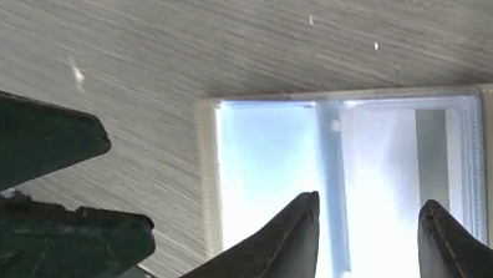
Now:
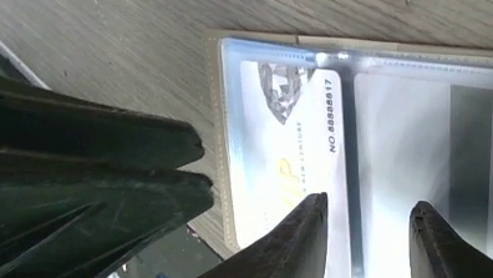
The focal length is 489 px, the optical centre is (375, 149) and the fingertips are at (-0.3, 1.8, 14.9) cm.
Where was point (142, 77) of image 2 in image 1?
[130, 153]
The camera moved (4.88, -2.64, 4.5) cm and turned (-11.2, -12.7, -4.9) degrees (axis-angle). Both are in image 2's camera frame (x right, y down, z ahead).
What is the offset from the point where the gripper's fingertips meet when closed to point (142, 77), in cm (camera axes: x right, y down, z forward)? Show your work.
Same point in image 1: (130, 153)
Lens distortion: small
Without the rotation = (130, 153) rotated by (11.2, 12.7, 4.9) degrees = (255, 44)
Shift in x = 255 - 142 = 113 px
Pixels from centre = 255 - 375 = -120 px
Depth = (focal length * move right - pixels from centre * move ahead) / shift = (489 * 4.88 - (-120) * 4.5) / 113 = (2386.32 - (-540)) / 113 = 2926.32 / 113 = 25.9 cm
Right of the camera = (x - centre x) * depth / focal length = (142 - 375) * 25.9 / 489 = -12.3 cm
Down from the camera = (y - centre y) * depth / focal length = (77 - 149) * 25.9 / 489 = -3.8 cm
From the fingertips = (right, down, depth) - fingertips = (-12.3, -3.8, 25.9) - (-0.3, 1.8, 14.9) = (-12.0, -5.6, 11.0) cm
Would the fingertips close on that exact spot? no
